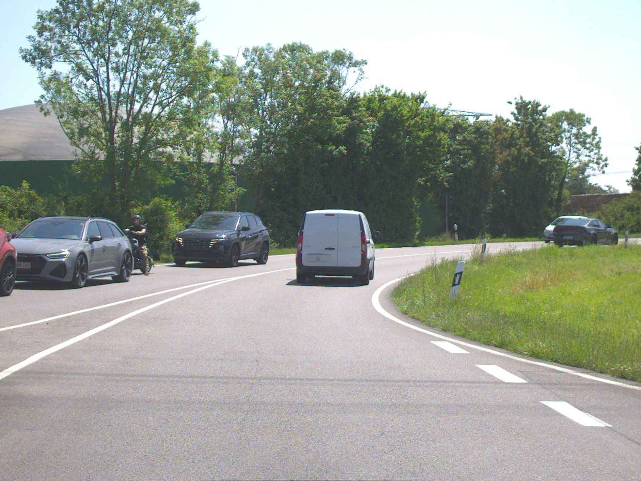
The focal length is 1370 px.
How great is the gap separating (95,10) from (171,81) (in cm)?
537

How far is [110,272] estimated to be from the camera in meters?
29.5

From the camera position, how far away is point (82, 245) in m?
28.3

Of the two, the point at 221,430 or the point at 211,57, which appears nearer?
the point at 221,430

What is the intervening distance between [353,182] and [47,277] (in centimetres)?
3552

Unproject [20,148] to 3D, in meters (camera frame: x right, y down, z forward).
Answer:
(-15.65, -4.79, 71.40)

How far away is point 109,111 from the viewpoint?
47081 mm

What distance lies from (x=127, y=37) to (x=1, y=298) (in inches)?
934

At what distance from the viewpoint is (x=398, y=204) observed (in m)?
66.9

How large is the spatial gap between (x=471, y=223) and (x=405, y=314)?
52.7 meters

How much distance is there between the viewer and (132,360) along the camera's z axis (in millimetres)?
14679

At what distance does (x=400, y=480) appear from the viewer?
27.5 feet

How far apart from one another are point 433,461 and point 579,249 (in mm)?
48992

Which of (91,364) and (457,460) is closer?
(457,460)

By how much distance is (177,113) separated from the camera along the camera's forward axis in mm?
47422

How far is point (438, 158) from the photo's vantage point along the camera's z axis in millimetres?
68062

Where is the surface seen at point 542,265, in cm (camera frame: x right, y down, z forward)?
(756, 85, 4691)

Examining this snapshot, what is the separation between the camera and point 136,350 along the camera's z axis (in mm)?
15614

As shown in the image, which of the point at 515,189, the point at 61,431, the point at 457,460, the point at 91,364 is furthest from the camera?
the point at 515,189

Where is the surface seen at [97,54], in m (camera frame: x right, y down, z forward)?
(-7.34, -6.07, 45.09)

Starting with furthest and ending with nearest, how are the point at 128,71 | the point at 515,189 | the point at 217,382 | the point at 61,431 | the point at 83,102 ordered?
the point at 515,189 → the point at 83,102 → the point at 128,71 → the point at 217,382 → the point at 61,431

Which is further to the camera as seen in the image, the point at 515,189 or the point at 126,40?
the point at 515,189

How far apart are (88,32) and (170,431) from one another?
36112mm
